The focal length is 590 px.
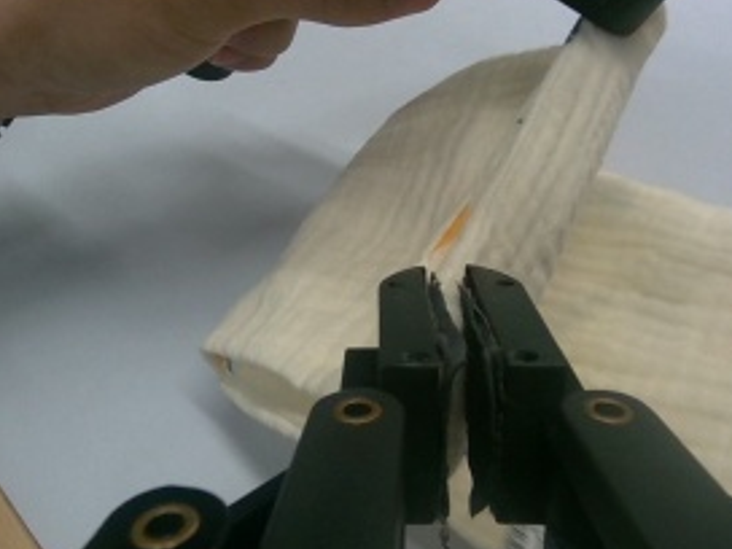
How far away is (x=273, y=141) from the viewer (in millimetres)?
275

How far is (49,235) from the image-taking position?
256 millimetres

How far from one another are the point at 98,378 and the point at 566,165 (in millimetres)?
170

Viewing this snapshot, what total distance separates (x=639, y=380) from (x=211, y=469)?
131 millimetres

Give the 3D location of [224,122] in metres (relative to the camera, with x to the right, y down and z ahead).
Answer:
(-0.069, -0.074, 0.291)

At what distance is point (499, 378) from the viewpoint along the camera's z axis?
0.076 metres

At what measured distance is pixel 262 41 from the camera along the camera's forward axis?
182 mm

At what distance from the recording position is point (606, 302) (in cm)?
18.9

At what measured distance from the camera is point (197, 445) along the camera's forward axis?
0.184 meters

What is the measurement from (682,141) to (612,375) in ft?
0.396

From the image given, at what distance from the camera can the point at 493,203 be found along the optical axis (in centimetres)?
11.1

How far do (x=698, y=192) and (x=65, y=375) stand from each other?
24.1 centimetres

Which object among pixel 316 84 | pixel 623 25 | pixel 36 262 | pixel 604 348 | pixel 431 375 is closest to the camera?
pixel 431 375

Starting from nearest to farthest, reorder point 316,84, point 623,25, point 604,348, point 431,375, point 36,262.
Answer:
1. point 431,375
2. point 623,25
3. point 604,348
4. point 36,262
5. point 316,84

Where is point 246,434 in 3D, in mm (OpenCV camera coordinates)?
(-37, 50, 184)

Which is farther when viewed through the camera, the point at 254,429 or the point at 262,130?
the point at 262,130

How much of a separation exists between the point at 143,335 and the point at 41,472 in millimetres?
54

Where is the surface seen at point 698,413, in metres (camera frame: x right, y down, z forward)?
(0.094, 0.039, 0.159)

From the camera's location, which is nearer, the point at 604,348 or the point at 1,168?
the point at 604,348

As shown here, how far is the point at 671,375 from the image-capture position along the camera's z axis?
6.63 inches

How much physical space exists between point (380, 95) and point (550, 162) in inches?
7.21

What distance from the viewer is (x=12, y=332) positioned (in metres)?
0.225
